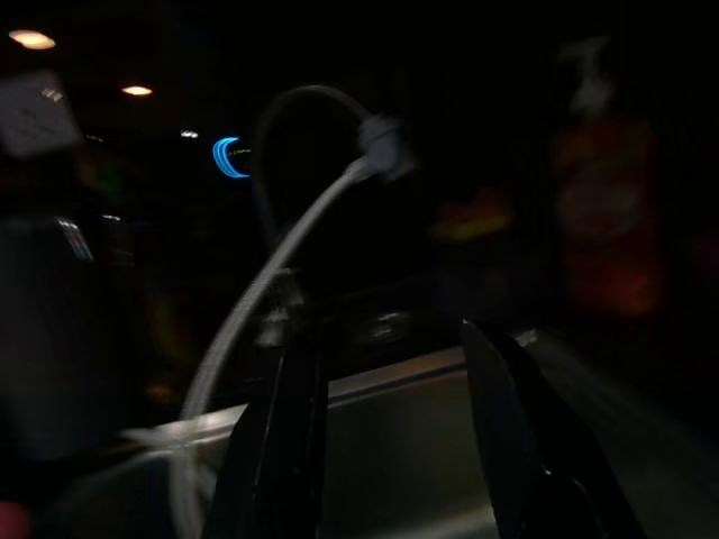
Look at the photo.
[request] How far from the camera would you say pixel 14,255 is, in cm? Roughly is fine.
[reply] around 38 cm
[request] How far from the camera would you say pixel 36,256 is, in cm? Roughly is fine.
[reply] around 39 cm
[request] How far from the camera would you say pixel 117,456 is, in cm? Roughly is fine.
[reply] around 45 cm
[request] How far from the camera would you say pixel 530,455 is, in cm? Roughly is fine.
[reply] around 7 cm
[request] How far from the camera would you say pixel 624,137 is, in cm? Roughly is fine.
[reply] around 41 cm
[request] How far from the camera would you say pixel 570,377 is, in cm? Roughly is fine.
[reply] around 41 cm
